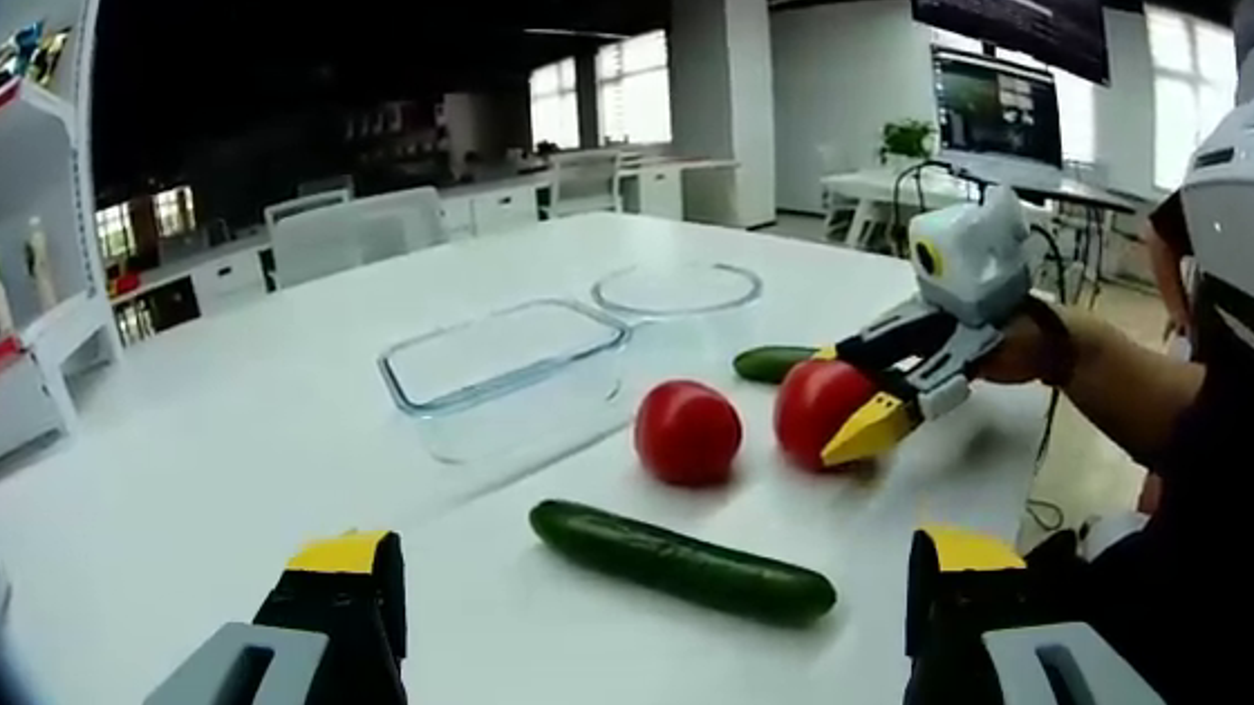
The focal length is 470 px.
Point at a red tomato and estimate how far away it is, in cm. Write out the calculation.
Location: (686, 430)
Opposite edges: (636, 421), (738, 447)
Span in pixels = sqrt((738 - 636)^2 + (447 - 421)^2) = 105 px
Actual span: about 6.6 cm
Depth = focal length * actual span / span in pixels = 470 * 6.6 / 105 = 29.5 cm
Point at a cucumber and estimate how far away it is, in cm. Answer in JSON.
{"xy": [710, 576], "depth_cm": 19.0}
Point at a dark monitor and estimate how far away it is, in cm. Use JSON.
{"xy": [993, 106], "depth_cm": 70.7}
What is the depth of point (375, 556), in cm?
8.3
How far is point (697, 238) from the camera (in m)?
0.966
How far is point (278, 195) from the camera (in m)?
2.808
